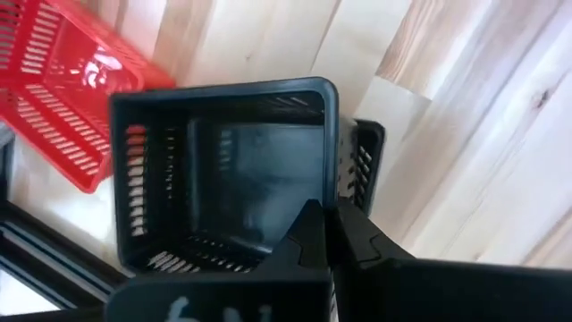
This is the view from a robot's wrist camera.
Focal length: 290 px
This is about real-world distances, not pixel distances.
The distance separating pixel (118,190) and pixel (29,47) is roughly 8 in.
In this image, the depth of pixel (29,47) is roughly 10 in.
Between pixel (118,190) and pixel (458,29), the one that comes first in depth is pixel (118,190).
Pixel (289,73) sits 9 in from the camera.
